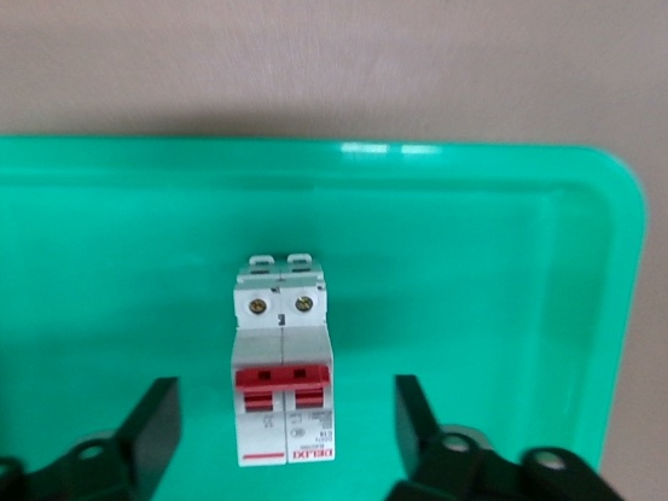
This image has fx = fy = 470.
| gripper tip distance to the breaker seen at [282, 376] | 0.7 cm |
